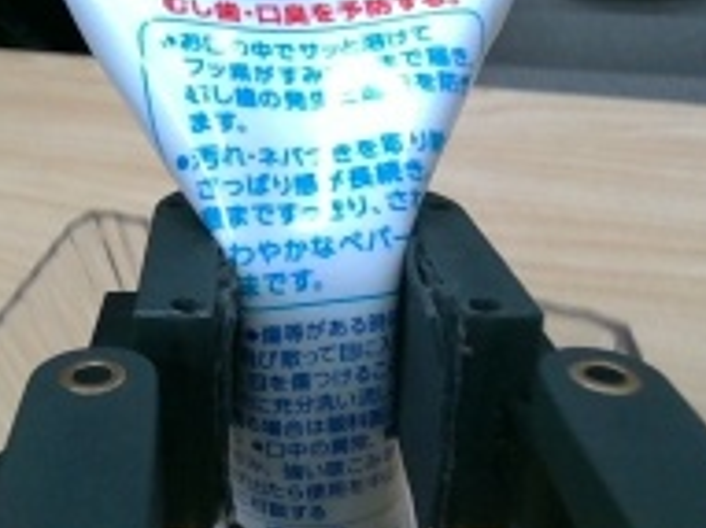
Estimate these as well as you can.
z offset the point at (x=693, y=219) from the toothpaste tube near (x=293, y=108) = 9.2 in.
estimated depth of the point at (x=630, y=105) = 15.2 in.
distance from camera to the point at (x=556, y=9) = 69.8 in.
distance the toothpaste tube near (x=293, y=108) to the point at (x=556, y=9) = 71.7 in.
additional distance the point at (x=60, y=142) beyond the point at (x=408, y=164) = 12.6 in.
